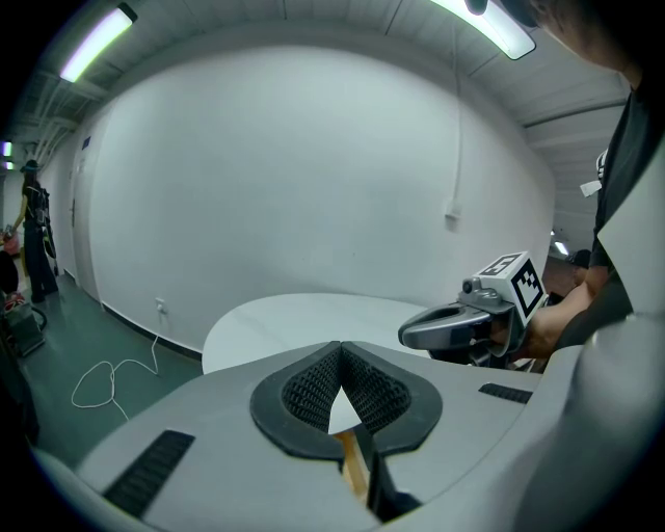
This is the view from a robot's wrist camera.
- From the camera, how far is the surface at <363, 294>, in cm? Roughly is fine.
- approximately 86 cm
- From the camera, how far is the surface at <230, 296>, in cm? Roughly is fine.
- approximately 79 cm
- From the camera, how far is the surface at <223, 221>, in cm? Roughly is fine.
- approximately 69 cm
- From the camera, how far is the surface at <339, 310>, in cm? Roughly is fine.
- approximately 66 cm
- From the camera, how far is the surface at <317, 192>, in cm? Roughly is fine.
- approximately 71 cm
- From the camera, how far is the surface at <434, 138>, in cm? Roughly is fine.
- approximately 68 cm
